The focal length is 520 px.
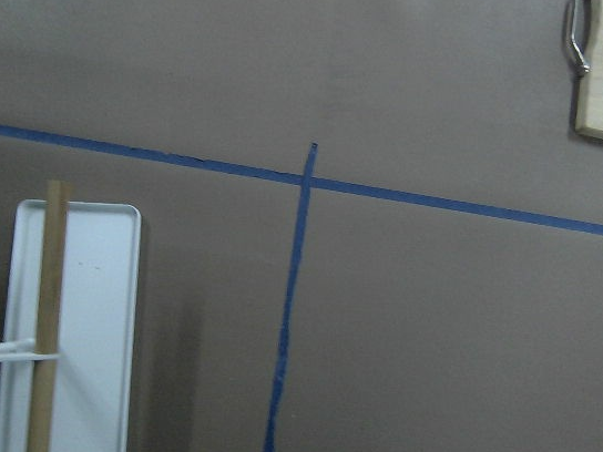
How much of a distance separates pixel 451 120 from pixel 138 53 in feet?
1.014

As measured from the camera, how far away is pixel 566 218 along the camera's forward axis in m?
0.488

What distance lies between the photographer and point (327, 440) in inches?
17.77

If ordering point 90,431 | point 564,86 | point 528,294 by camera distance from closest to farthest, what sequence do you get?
1. point 90,431
2. point 528,294
3. point 564,86

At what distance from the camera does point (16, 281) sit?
0.462 meters

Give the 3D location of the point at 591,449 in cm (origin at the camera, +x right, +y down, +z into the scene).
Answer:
(26.3, 20.3, 45.7)

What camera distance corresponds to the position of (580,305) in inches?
18.76

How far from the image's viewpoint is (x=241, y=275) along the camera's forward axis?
0.471 m

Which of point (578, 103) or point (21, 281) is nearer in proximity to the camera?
point (21, 281)

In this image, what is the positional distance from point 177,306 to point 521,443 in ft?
1.090

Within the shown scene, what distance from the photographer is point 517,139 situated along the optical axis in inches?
19.64

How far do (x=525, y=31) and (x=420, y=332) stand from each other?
32.2 cm

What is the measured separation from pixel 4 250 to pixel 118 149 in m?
0.134

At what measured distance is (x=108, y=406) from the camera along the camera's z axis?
17.64 inches

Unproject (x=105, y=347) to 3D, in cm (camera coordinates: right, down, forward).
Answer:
(-17.1, 10.6, 45.6)

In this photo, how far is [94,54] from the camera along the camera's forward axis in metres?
0.498

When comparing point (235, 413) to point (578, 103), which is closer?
point (235, 413)

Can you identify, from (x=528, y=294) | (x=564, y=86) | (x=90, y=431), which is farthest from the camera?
(x=564, y=86)

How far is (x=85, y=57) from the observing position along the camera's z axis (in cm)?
49.7

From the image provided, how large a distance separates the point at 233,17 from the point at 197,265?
0.803ft

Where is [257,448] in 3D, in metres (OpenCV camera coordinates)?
(-0.038, 0.193, 0.449)

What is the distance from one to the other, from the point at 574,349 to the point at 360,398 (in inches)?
8.07

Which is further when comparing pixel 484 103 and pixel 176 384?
pixel 484 103
